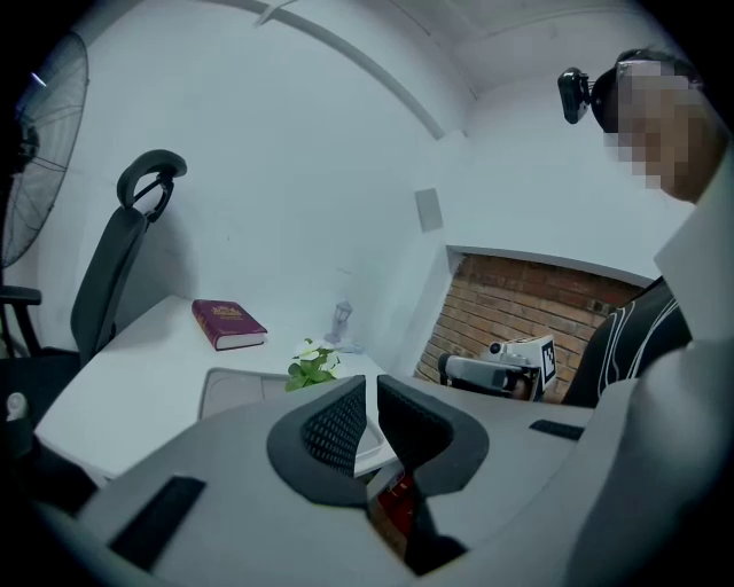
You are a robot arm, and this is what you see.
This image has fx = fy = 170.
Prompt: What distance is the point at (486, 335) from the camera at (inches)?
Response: 27.7 in.

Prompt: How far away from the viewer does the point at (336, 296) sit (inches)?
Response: 30.3 in.

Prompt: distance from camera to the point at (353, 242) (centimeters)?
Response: 75.2 cm.

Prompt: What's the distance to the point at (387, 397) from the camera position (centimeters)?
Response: 8.9 cm.

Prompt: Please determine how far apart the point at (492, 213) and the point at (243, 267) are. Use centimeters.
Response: 110.3 cm.

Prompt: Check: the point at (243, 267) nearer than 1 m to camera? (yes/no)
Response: Yes.

